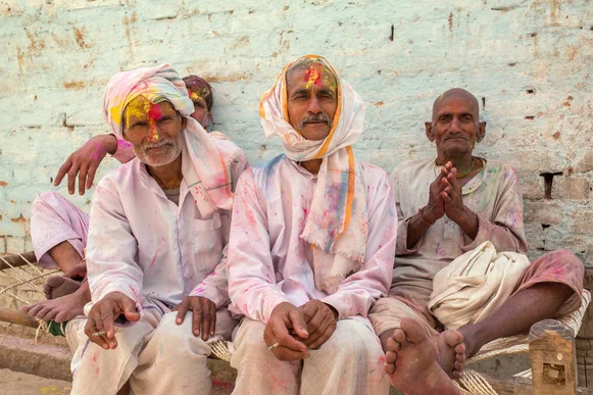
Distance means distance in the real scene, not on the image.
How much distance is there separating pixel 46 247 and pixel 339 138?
1969 mm

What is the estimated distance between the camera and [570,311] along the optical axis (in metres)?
2.75

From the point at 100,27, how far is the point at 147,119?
2175 millimetres

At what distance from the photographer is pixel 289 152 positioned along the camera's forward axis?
3.03 metres

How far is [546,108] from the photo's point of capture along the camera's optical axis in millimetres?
3583

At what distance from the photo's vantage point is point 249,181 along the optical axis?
302 cm

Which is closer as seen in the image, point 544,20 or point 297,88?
point 297,88

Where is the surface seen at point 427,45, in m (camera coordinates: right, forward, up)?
(0.80, 3.83, 0.94)

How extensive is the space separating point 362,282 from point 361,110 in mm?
881

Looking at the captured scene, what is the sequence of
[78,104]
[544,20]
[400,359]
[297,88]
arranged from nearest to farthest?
1. [400,359]
2. [297,88]
3. [544,20]
4. [78,104]

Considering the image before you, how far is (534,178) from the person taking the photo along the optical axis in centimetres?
367

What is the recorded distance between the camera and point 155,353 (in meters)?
2.69

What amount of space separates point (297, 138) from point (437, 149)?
3.52ft

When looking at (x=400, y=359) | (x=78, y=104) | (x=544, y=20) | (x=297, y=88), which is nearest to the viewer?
(x=400, y=359)

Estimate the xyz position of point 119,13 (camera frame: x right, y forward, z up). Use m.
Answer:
(-1.35, 4.75, 1.40)

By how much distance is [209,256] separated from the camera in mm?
3179

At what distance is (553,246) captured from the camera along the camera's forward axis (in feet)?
12.0

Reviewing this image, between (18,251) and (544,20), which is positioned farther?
(18,251)

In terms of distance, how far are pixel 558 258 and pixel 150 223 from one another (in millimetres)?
1963

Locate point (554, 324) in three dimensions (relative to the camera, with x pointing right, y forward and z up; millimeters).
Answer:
(926, 2230, -454)

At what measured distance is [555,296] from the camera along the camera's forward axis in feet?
8.84

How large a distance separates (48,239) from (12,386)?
51.3 inches
